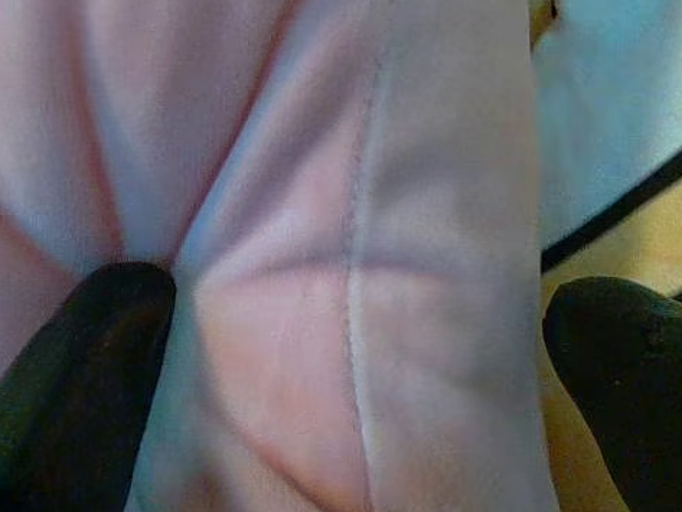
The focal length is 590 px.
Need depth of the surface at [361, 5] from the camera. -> It's roughly 0.081 meters from the lens.
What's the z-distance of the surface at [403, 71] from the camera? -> I'd say 0.084 meters.
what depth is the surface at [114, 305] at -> 0.080 meters from the camera.
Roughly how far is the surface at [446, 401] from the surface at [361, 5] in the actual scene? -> It comes to 0.058 meters.
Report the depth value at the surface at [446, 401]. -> Approximately 0.086 meters.
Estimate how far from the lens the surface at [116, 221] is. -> The depth is 0.088 meters.
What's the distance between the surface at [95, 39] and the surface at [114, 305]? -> It's about 0.037 meters.
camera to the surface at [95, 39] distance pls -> That's 0.078 meters.
